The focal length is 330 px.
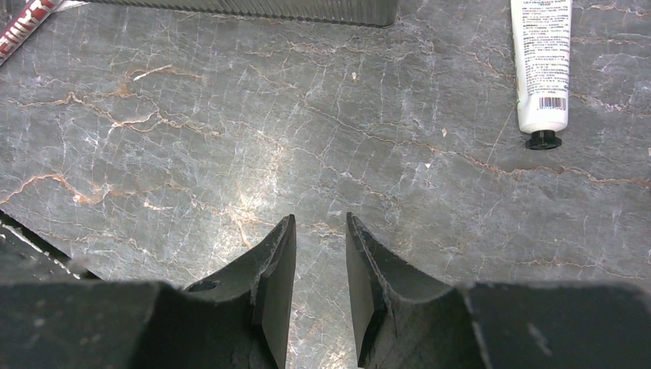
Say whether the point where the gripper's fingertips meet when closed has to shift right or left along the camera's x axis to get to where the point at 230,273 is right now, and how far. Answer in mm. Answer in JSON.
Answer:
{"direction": "left", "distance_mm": 22}

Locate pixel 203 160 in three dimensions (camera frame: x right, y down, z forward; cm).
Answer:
(-8.9, -1.9, 24.5)

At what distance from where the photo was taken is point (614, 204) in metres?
0.204

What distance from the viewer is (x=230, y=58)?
0.805 ft

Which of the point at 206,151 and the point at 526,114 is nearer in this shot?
the point at 526,114

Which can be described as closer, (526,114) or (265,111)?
(526,114)

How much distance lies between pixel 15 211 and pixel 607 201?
0.432 meters

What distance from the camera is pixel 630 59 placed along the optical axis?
206 millimetres

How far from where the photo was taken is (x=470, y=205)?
8.51 inches

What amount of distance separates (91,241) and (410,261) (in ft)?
0.791

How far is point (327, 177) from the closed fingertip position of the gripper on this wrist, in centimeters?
8.4

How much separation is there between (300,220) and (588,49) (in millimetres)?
217

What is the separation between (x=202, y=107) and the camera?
24.7 cm

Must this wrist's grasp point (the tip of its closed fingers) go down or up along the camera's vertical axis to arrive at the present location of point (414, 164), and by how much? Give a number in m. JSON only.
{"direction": "up", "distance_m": 0.031}

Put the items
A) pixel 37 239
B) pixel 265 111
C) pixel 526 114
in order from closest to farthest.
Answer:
1. pixel 526 114
2. pixel 265 111
3. pixel 37 239

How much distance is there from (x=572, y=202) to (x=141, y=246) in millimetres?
300

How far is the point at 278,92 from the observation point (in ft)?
0.783

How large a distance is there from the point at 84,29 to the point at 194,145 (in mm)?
138

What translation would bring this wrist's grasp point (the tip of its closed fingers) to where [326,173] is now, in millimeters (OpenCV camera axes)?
(4, -25, 82)

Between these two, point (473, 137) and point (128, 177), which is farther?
point (128, 177)

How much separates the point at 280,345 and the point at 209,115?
195 mm

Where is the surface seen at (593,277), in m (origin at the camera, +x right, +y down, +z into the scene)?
(0.167, 0.057, 0.204)

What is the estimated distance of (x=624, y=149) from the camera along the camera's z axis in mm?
204

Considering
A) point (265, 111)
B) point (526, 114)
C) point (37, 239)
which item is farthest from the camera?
point (37, 239)

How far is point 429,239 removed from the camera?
8.63 inches

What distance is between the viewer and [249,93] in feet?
0.794

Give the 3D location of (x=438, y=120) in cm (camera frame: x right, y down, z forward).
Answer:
(7.7, -4.4, 22.1)
